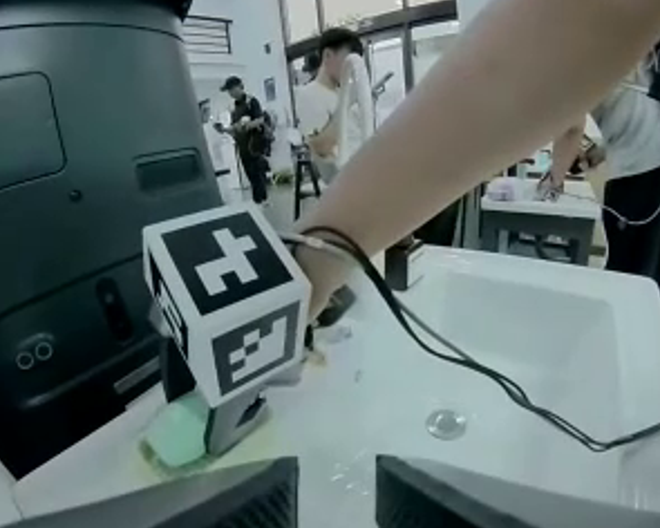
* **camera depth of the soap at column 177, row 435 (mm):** 247
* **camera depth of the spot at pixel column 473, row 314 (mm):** 508
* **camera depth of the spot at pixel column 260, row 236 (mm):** 182
